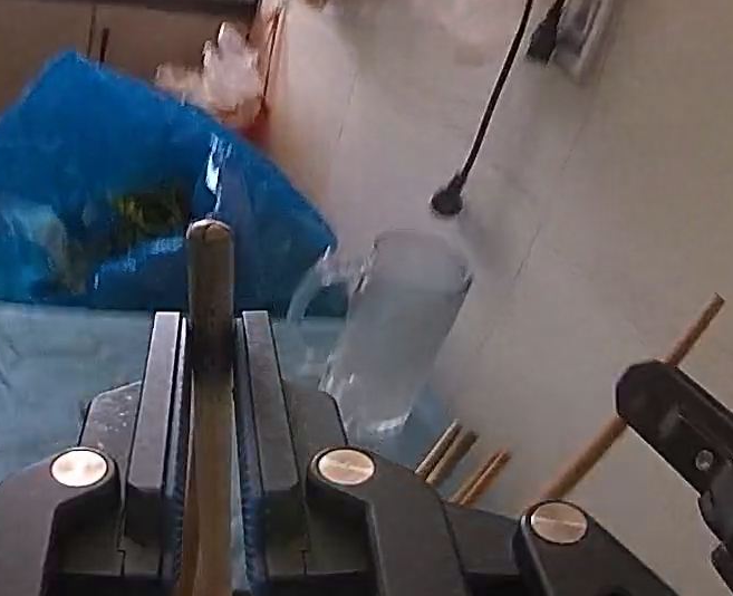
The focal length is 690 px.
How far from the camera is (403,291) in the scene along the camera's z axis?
1.587 feet

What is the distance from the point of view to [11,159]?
65.5 cm

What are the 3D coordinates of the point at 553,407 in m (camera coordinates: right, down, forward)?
(0.181, 0.109, 0.638)

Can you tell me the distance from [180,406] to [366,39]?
92.2 centimetres

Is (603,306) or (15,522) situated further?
(603,306)

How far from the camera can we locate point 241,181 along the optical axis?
2.350 feet

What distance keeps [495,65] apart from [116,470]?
690 mm

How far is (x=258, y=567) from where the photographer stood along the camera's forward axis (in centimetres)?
7.4

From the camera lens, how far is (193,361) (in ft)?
0.386

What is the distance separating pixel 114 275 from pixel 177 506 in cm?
55.7

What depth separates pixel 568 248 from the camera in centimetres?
62.3

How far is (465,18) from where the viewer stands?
0.640m

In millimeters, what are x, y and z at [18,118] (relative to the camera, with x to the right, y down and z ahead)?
(-368, -184, 643)

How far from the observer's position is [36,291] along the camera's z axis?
0.701 m

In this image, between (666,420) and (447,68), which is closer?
(666,420)

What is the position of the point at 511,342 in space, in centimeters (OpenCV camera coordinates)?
(14.9, 4.8, 69.5)

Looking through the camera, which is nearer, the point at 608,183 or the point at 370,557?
the point at 370,557

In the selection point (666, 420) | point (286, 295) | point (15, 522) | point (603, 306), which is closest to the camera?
point (15, 522)

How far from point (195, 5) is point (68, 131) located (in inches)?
28.56

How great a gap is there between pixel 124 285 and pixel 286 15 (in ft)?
2.603

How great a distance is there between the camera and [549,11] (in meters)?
0.586

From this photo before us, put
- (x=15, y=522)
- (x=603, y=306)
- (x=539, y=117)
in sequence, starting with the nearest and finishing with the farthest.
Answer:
(x=15, y=522) → (x=603, y=306) → (x=539, y=117)

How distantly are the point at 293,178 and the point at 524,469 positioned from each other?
0.691 meters
